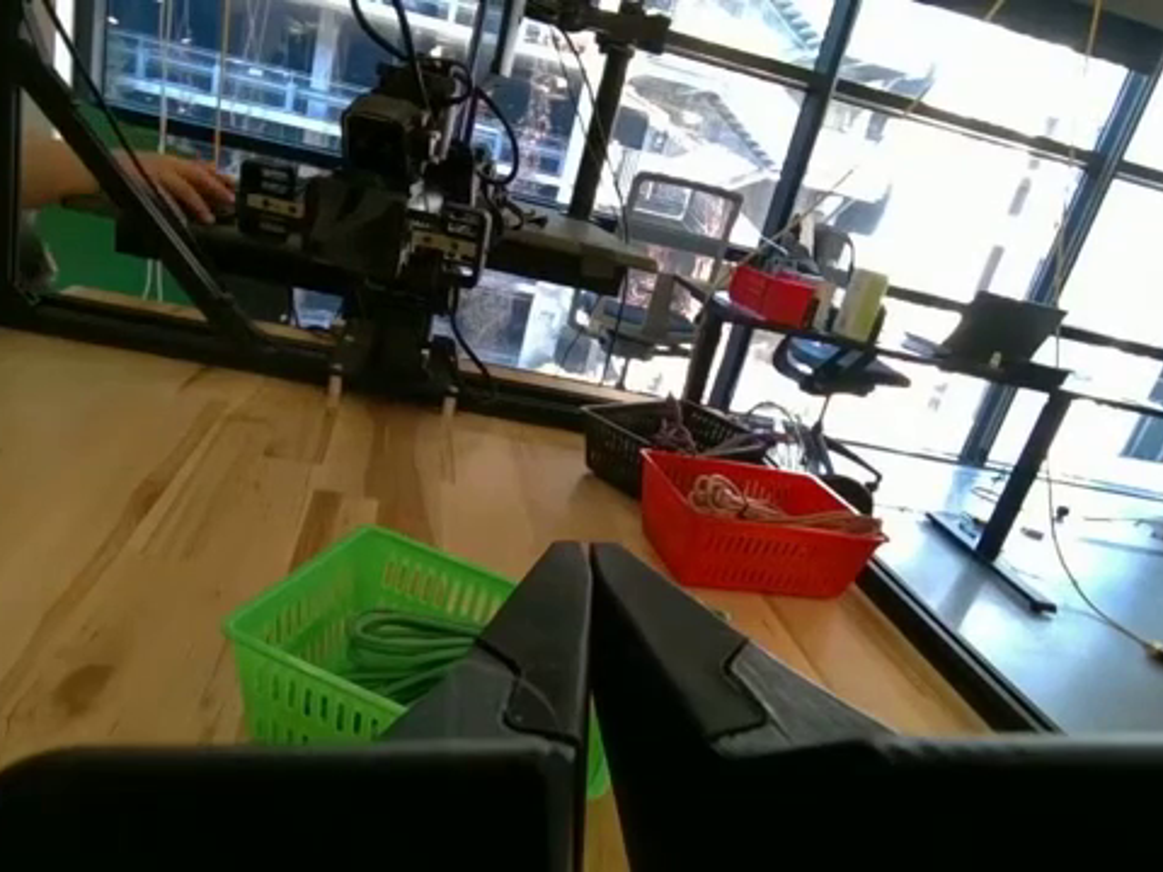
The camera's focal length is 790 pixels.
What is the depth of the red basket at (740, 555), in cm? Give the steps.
True size ~ 15.8 cm
Opposite edges: (644, 514), (876, 547)
Apparent size = sqrt((876 - 644)**2 + (547 - 514)**2) = 234 px
Depth = focal length * true size / apparent size = 790 * 15.8 / 234 = 53.3 cm
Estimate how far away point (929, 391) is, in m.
3.878
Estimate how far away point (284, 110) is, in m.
3.253
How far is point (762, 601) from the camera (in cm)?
53.3
